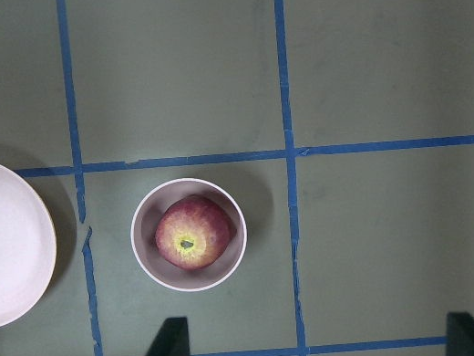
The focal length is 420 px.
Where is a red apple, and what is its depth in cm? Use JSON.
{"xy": [195, 230], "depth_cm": 44.8}
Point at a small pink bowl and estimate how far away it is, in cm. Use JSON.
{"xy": [177, 279], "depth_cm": 46.6}
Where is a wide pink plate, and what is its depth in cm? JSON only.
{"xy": [23, 243], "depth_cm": 49.1}
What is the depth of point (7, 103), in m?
0.478
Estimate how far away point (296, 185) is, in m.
0.492
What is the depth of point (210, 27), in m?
0.472
